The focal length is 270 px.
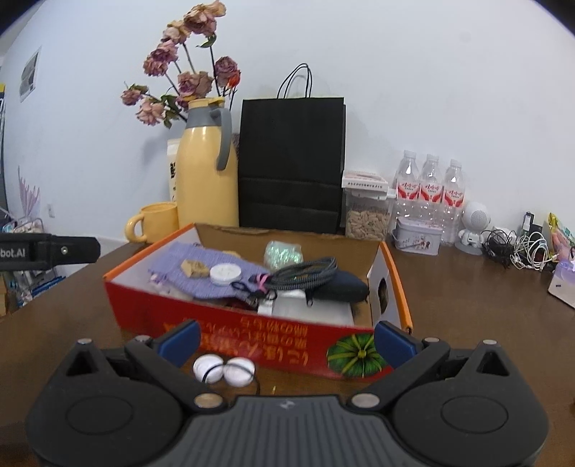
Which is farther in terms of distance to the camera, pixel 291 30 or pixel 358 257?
pixel 291 30

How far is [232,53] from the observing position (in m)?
0.601

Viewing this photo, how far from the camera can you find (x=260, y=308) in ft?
0.895

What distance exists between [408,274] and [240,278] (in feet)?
1.014

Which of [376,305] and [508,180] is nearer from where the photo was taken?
[376,305]

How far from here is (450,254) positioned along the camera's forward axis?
56.8 centimetres

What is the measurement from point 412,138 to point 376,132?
9.6cm

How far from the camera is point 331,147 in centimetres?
54.6

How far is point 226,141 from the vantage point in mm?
461

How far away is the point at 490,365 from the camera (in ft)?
0.221

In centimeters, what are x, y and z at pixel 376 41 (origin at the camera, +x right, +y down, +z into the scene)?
(22.9, -56.8, 49.6)

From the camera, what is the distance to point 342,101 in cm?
49.2

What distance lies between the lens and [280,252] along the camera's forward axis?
1.299 ft

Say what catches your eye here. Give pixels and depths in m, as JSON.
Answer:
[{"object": "yellow flask", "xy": [207, 180], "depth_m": 0.507}, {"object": "purple cloth", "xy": [190, 286], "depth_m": 0.296}]

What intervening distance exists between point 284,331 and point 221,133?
1.303ft

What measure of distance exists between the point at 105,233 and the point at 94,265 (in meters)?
0.728

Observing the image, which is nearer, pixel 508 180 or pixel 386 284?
pixel 386 284

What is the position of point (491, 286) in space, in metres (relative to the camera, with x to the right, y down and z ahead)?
(0.406, 0.054, 0.421)
